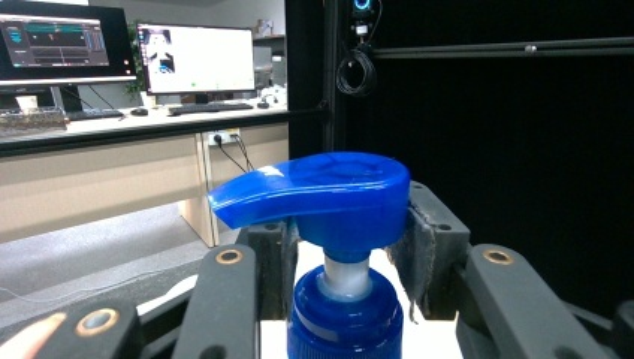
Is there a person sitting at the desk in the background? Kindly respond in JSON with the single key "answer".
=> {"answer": "no"}
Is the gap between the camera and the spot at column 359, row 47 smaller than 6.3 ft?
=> Yes
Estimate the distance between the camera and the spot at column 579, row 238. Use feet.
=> About 3.0 ft
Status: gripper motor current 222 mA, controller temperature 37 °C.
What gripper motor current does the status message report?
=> The reported gripper motor current is 222 mA.
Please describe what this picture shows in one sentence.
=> The picture shows a blue pump dispenser between the dark jaws of a gripper, with a desk bearing two monitors and a black backdrop behind it.
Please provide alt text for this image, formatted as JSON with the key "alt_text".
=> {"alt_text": "A gripper's dark jaws on either side of a blue pump-top bottle, with an office desk and computer screens in the background."}
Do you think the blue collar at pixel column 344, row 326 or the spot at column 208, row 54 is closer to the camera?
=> The blue collar at pixel column 344, row 326
